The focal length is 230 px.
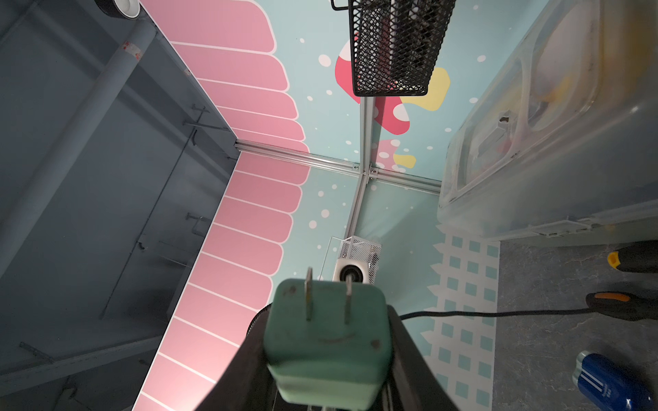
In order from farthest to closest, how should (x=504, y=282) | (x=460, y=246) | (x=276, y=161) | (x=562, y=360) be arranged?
(x=276, y=161), (x=460, y=246), (x=504, y=282), (x=562, y=360)

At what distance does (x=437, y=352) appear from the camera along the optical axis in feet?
2.119

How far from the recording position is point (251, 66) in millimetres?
567

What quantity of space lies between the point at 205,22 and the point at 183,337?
85.0 centimetres

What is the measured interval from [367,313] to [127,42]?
7.138 feet

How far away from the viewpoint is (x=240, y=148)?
0.942 meters

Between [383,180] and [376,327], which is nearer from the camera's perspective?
[376,327]

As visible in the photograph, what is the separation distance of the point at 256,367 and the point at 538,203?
0.359 meters

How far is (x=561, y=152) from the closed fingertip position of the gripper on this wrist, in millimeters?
253

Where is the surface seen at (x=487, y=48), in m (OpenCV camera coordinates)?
(0.262, -0.224, 0.367)

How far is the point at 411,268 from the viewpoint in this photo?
2.383ft

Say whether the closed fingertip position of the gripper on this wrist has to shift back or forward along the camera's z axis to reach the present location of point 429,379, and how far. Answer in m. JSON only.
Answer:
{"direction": "back", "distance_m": 0.033}

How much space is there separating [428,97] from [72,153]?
1898mm

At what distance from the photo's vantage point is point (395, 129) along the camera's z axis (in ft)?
2.004

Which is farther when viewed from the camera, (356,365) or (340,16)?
(340,16)

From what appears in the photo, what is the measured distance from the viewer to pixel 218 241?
85.4cm

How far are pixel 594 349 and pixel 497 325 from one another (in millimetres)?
257

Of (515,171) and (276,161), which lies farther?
(276,161)

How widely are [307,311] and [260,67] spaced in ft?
2.000

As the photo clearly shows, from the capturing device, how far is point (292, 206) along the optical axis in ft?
2.801

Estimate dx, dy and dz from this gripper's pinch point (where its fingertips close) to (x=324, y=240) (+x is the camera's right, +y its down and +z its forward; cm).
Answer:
(0.2, 8.2, 69.9)

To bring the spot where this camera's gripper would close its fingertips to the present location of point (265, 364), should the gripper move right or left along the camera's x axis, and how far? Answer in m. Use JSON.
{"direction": "left", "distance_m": 0.020}

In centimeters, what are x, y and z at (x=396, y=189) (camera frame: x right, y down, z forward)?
(25.8, -3.3, 81.6)

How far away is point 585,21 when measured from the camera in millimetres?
185

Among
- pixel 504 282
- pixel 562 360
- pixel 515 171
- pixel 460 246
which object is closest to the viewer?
pixel 515 171

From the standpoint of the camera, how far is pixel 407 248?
29.42 inches

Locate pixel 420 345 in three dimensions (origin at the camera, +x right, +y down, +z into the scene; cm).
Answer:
(27.8, 39.1, 65.7)
